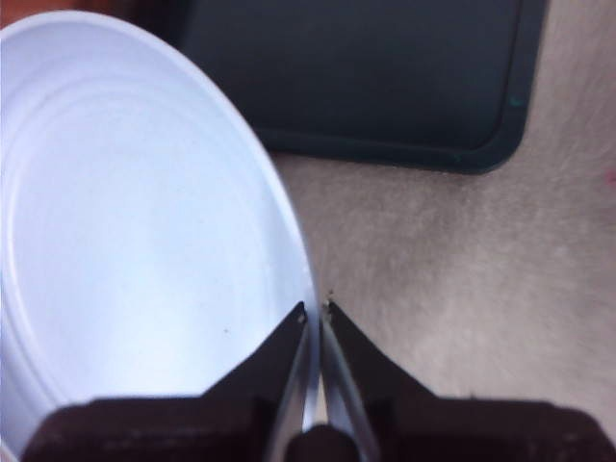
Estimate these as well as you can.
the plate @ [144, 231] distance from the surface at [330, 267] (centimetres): 12
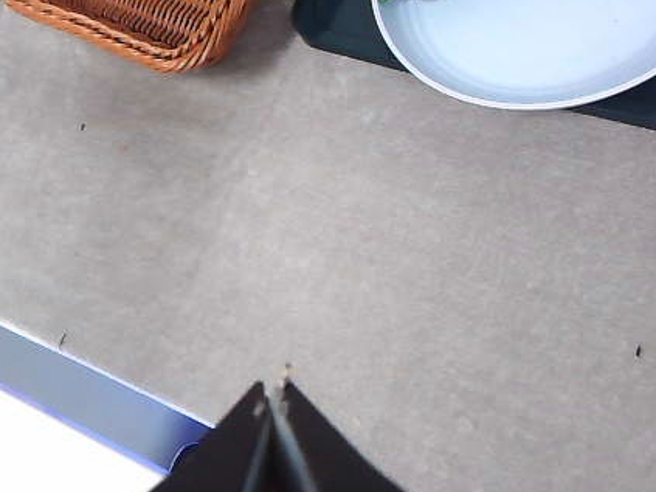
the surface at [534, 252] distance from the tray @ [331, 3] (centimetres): 21
